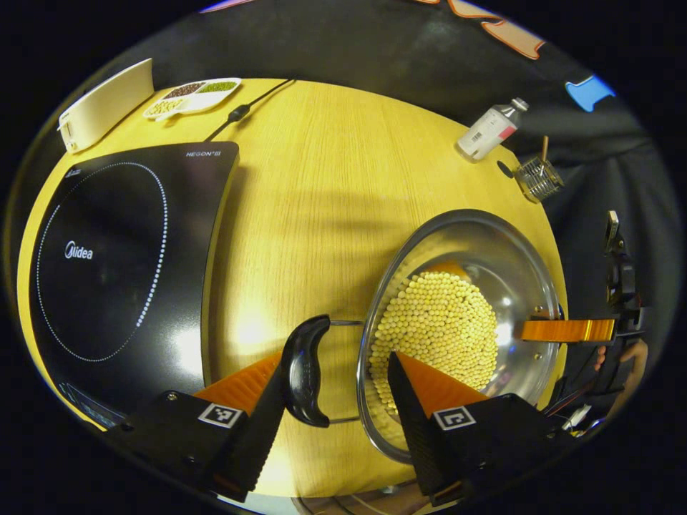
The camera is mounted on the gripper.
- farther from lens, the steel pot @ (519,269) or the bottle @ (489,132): bottle
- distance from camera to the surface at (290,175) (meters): 0.225
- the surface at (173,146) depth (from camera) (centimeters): 14.5
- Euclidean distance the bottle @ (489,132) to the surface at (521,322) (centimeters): 32.9
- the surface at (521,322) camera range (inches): 8.1
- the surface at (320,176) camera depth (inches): 9.2
